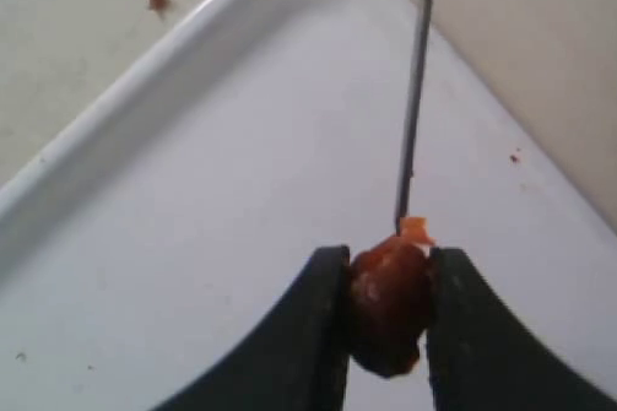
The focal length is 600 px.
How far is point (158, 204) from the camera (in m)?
0.195
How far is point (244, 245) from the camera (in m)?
0.194
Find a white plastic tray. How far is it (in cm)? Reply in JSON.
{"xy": [241, 151], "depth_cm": 19.1}
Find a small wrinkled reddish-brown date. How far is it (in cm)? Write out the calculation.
Position in the image: (388, 296)
Opposite edges: (388, 238), (388, 377)
Span in the image = 377 - 238 = 139 px
Real span ~ 2.5 cm
Depth = focal length * real span / span in the image = 600 * 2.5 / 139 = 10.8 cm
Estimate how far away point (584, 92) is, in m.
0.184
